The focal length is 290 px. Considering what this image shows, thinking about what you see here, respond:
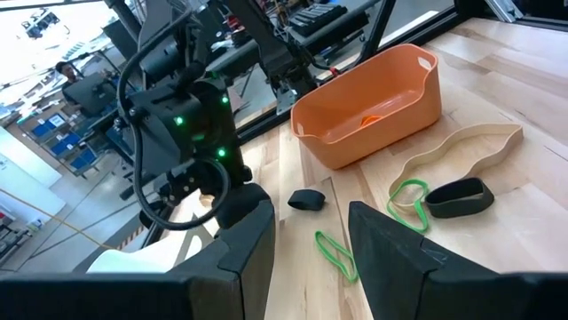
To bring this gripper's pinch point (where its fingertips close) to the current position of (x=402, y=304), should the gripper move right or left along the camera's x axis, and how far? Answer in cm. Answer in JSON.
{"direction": "right", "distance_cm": 1.7}

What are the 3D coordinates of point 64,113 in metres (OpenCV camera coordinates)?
(-3.526, -0.781, 4.518)

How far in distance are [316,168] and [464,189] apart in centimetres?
22.4

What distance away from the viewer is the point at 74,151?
15.864 feet

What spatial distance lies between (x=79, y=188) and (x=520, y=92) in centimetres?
628.2

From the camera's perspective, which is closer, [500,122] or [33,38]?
[500,122]

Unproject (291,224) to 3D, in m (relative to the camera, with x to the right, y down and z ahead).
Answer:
(0.007, 0.082, 0.383)

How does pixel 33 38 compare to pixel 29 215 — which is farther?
pixel 29 215

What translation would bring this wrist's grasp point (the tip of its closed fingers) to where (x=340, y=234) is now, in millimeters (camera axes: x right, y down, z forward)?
(51, 61, 214)

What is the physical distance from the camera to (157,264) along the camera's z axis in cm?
43.4

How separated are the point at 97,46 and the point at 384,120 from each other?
204.14 inches

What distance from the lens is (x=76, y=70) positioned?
410.8cm

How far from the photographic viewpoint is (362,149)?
391mm

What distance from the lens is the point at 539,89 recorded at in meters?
0.328

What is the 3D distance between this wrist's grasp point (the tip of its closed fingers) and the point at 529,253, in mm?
205

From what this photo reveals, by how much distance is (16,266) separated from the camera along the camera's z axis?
3.981m

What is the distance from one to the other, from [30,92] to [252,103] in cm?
342.7

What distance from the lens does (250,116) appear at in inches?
30.99

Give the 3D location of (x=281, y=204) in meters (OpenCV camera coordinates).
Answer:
(-0.007, 0.063, 0.428)

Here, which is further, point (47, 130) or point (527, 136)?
point (47, 130)

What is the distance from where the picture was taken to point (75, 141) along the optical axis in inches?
187.90

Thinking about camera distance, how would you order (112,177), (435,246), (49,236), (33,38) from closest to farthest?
(435,246), (33,38), (49,236), (112,177)

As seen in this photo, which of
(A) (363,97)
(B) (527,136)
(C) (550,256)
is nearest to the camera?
(C) (550,256)

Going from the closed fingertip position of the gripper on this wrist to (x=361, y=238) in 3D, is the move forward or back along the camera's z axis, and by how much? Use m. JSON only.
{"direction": "back", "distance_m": 0.018}

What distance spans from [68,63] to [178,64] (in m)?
5.003

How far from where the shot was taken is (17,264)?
4027 millimetres

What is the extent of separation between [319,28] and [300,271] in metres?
0.840
